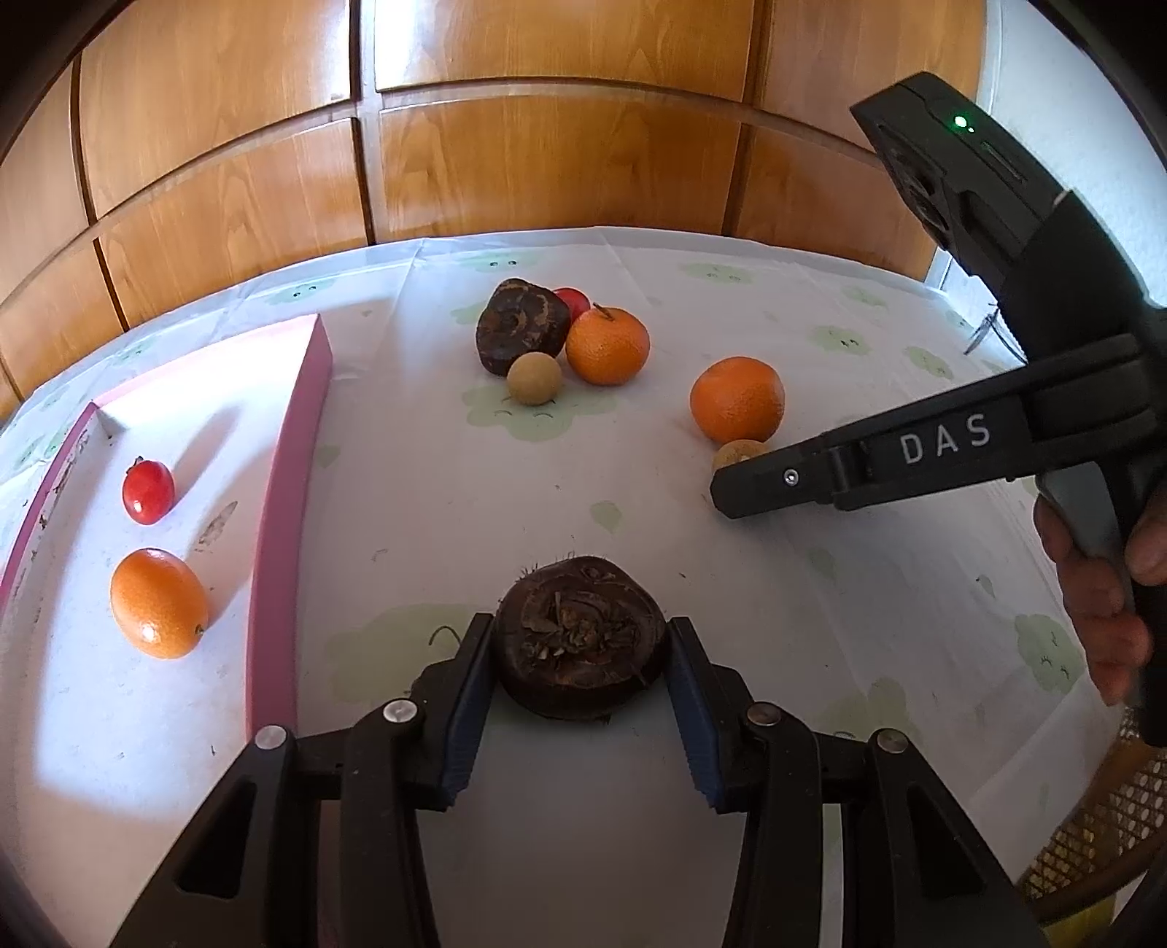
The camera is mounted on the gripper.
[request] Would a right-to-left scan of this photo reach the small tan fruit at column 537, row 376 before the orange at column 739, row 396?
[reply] no
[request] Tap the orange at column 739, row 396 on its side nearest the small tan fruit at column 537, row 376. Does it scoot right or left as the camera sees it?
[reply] right
